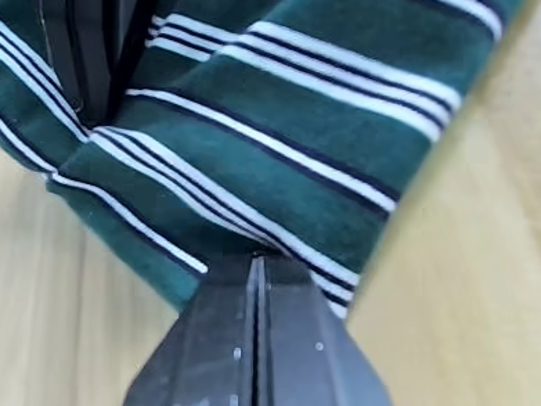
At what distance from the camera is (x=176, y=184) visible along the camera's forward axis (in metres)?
0.110

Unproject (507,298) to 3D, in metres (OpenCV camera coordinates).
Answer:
(0.048, 0.020, 0.087)

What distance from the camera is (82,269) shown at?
5.42 inches

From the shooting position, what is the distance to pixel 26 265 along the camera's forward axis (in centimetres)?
15.5

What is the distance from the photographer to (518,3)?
3.80 inches

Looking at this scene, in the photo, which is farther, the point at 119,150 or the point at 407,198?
the point at 119,150

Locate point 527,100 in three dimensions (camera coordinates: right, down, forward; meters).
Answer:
(0.059, -0.023, 0.099)

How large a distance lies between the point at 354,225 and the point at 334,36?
0.046 m

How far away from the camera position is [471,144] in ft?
0.327

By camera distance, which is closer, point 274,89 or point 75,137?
point 274,89

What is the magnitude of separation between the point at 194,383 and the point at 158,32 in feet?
0.382

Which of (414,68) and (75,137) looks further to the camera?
(75,137)

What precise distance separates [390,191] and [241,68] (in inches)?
2.08

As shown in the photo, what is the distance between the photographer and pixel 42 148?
0.493ft

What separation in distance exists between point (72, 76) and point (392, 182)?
0.346 feet

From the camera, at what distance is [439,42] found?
9.6 cm

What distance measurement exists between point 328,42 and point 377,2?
0.045ft

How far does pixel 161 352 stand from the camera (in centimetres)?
6.4

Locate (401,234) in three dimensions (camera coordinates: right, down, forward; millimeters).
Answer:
(29, 7, 93)

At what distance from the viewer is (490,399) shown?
82mm
